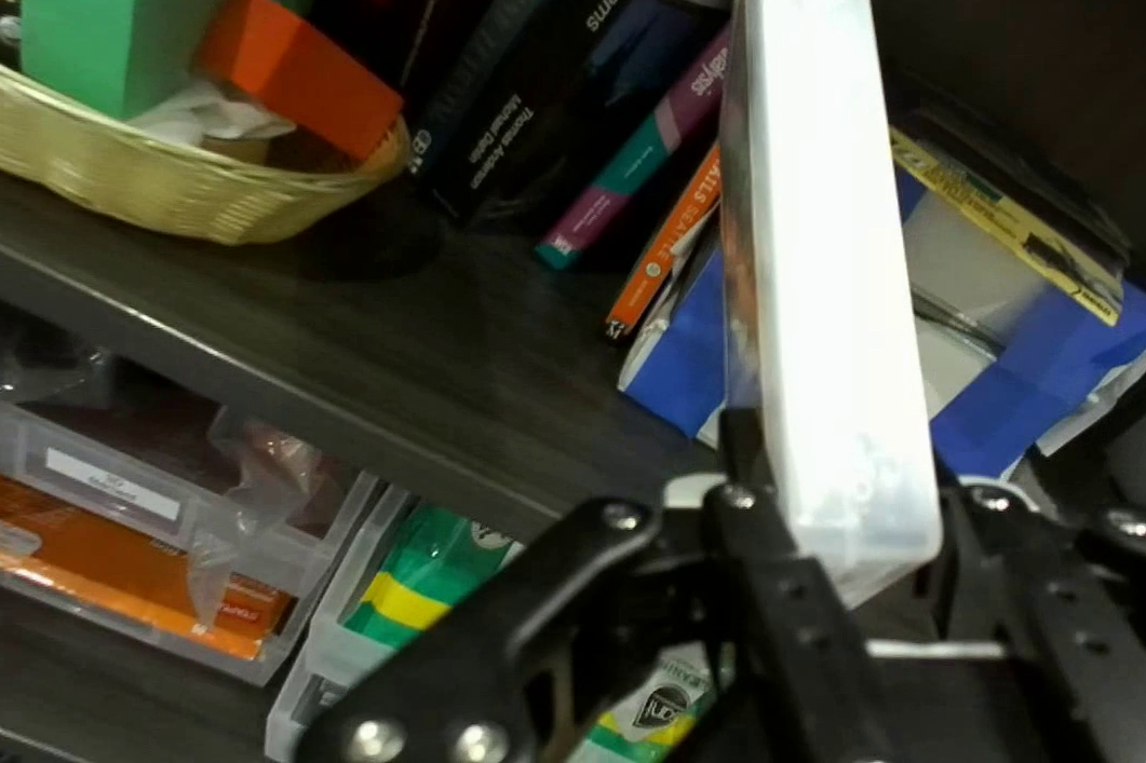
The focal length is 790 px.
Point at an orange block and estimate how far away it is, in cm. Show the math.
Pixel: (268, 52)
Edge pixels: (278, 113), (324, 36)
Size in pixels = √((324 − 278)² + (113 − 36)²) = 90 px
Physical size ≈ 3.8 cm
Distance from the camera = focal length × physical size ÷ size in pixels = 790 × 3.8 ÷ 90 = 33.4 cm
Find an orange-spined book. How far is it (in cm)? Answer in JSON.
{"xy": [700, 198], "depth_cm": 39.6}
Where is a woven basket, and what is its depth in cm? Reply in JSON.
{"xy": [176, 189], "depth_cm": 31.0}
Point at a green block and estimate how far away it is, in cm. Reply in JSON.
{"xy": [109, 36], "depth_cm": 28.7}
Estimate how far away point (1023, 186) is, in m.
0.377
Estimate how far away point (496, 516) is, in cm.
34.1
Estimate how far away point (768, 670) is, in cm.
8.4
